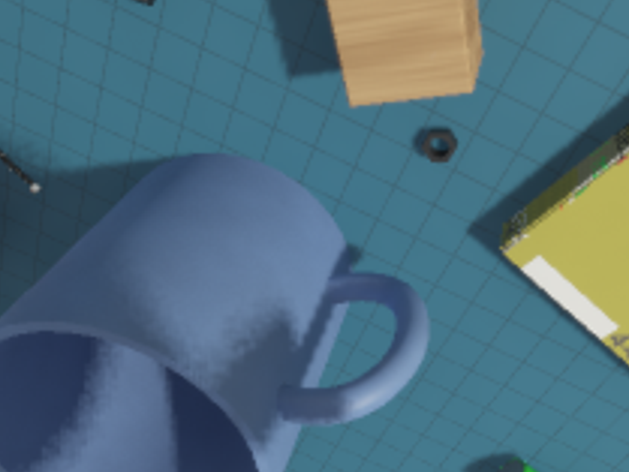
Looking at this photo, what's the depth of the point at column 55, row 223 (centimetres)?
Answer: 28.9 centimetres
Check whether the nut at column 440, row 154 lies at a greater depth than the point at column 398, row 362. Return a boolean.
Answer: true
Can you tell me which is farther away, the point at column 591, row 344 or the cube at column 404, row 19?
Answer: the point at column 591, row 344
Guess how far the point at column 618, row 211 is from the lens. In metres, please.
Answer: 0.203 metres
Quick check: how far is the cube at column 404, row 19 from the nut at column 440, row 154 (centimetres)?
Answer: 5.8 centimetres
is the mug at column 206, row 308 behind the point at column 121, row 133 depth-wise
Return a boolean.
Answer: false
